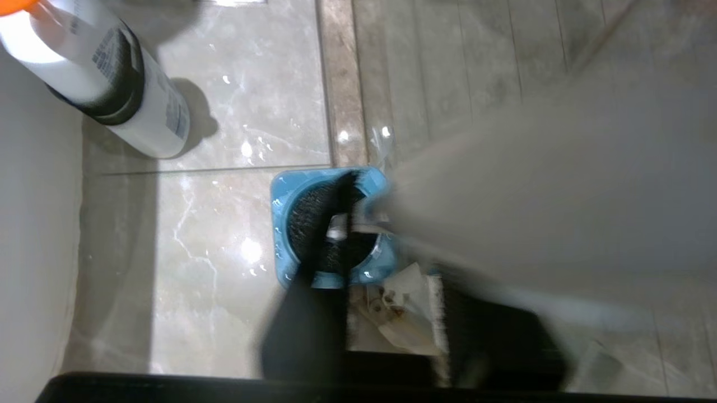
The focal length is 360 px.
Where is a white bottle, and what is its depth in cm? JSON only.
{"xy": [106, 79], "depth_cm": 28.0}
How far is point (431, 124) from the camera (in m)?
0.505
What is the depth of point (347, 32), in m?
0.471
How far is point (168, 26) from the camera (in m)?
0.486
